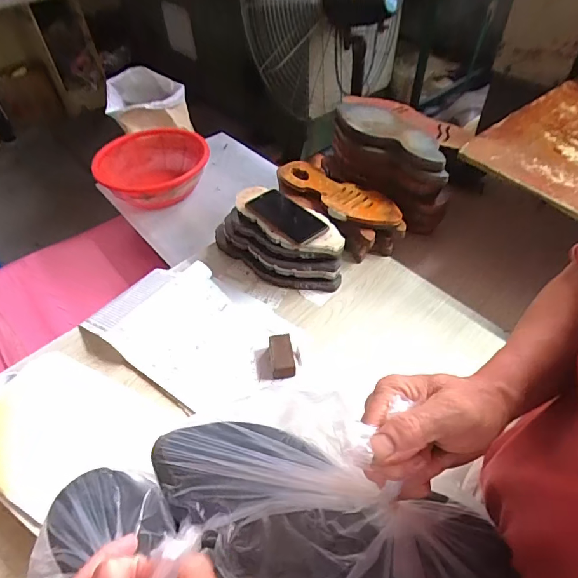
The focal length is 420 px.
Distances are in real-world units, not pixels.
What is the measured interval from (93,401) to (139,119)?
1414 millimetres

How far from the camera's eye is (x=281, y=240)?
75.3 centimetres

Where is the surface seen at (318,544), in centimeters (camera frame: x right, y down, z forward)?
(2.2, 18.8, 31.0)

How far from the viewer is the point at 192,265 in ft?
2.77

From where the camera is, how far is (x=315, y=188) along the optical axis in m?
0.90

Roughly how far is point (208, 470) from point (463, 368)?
0.50 meters

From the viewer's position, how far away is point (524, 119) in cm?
78.9

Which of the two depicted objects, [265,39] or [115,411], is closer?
[115,411]

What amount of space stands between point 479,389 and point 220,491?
219mm

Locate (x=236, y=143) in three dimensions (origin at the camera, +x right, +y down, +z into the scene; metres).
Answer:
(-0.217, -0.601, 1.742)

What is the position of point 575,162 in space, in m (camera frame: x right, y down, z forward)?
(0.489, -0.217, 0.720)

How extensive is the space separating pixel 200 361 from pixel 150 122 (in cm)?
136.8

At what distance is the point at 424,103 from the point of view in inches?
85.63

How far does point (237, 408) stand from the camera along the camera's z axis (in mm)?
668

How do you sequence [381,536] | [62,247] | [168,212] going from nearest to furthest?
[381,536] → [168,212] → [62,247]

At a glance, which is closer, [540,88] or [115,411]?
[115,411]

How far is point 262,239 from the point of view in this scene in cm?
79.6

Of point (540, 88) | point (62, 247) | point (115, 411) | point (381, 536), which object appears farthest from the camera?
point (62, 247)

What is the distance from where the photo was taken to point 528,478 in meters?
0.29

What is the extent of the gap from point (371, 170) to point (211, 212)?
0.81 metres

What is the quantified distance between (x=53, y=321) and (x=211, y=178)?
73.9cm

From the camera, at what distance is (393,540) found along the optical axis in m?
0.29

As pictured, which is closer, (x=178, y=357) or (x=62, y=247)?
(x=178, y=357)
